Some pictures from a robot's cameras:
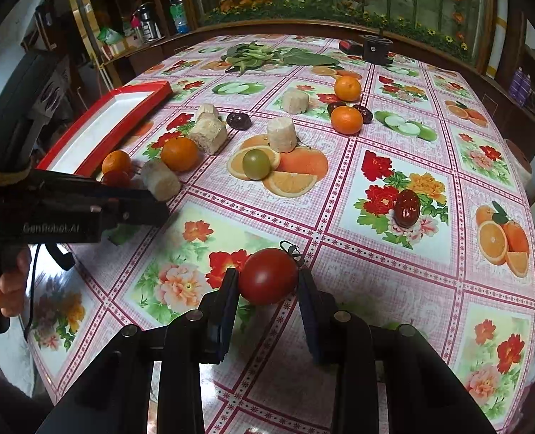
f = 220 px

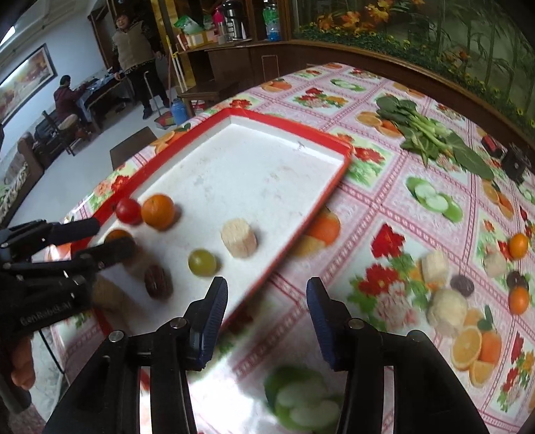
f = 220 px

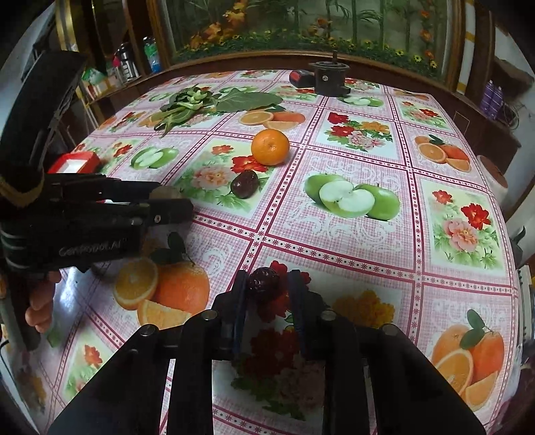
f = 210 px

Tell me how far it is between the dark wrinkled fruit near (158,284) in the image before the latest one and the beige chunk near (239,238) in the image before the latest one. 3.0 in
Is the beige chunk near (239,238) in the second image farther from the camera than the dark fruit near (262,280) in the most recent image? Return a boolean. true
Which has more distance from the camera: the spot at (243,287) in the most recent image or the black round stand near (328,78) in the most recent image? the black round stand near (328,78) in the most recent image
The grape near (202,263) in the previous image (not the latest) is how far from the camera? 6.2 in
